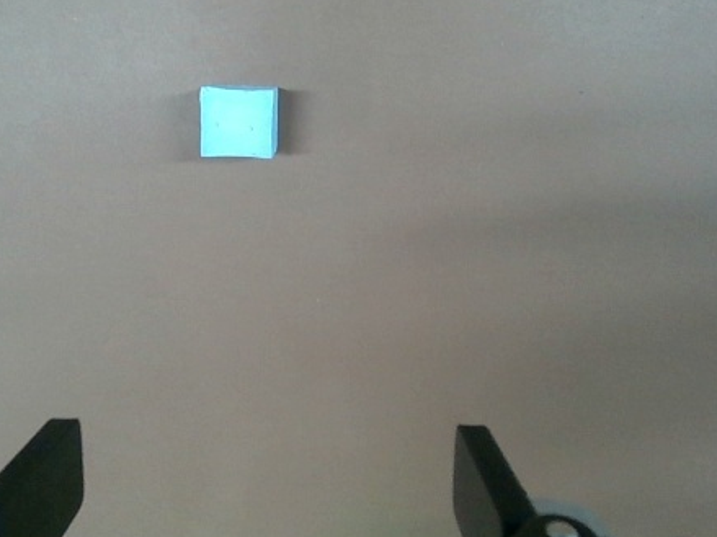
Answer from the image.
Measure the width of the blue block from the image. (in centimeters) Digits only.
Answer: 6.3
